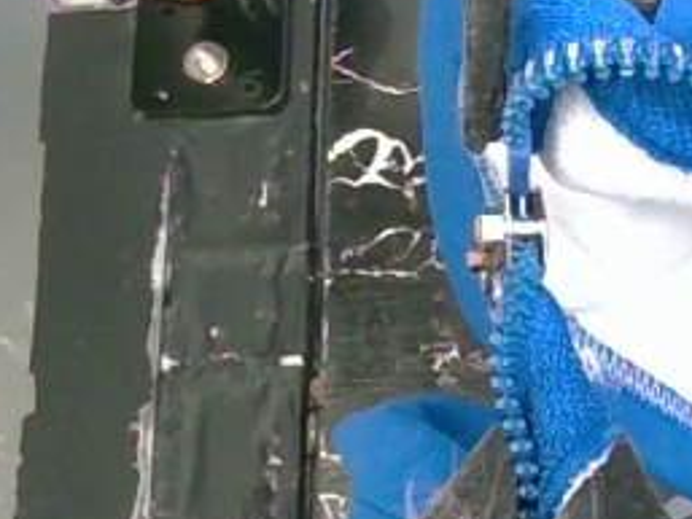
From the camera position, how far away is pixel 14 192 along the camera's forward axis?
56.7cm

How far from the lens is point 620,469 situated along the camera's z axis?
11.8 cm

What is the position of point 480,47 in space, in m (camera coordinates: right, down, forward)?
(0.015, -0.023, 0.128)

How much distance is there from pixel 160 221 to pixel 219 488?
0.121 meters

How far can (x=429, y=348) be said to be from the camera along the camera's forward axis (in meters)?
0.497

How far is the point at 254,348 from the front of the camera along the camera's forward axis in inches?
20.43

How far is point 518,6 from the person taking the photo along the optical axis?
0.399 feet

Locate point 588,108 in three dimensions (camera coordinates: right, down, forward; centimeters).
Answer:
(2.5, -1.6, 11.9)

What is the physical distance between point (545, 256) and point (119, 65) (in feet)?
1.530

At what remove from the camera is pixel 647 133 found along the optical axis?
0.119m

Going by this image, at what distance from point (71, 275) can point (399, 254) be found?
0.474ft

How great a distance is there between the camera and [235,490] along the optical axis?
1.650 feet

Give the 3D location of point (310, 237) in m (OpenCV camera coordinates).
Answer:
(-0.013, -0.009, 0.529)

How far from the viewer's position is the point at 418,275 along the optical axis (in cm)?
50.8

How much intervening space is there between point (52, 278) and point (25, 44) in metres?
0.116

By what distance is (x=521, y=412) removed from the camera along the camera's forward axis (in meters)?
0.124

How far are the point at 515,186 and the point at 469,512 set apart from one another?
3.7 centimetres
